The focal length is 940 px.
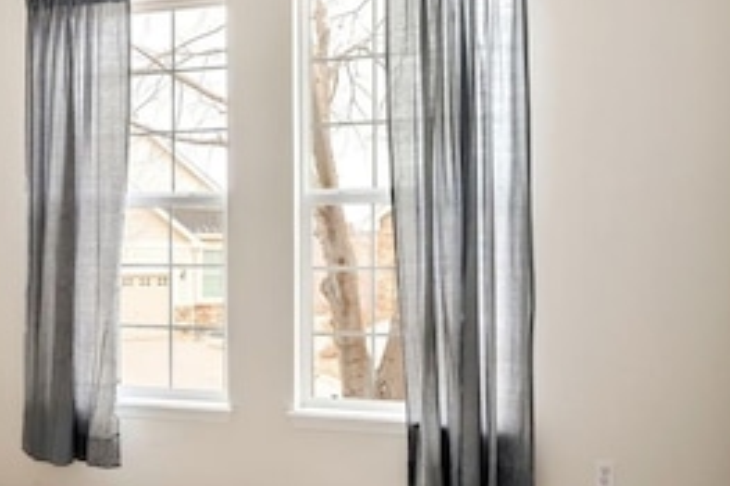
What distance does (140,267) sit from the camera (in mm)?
4058

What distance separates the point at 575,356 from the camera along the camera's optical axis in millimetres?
3607

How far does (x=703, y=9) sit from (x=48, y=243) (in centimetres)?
260

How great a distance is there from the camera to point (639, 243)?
11.7 ft

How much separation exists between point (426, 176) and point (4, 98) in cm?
192

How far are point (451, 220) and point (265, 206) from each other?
758 millimetres

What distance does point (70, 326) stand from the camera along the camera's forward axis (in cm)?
383

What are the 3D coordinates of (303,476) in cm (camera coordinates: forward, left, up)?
(380, 26, -93)

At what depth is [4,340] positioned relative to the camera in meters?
4.04

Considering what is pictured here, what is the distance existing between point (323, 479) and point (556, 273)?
119 cm

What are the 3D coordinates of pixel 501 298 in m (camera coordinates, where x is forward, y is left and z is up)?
(3.54, -0.46, -0.20)

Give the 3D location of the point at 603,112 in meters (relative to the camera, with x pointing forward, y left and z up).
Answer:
(3.57, -0.81, 0.46)

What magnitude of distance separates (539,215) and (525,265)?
209 millimetres

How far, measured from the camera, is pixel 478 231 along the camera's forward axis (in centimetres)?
353

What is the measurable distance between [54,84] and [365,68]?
1.31 metres

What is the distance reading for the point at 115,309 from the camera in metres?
3.83

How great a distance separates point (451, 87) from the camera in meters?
3.53

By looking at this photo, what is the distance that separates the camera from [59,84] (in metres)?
3.85
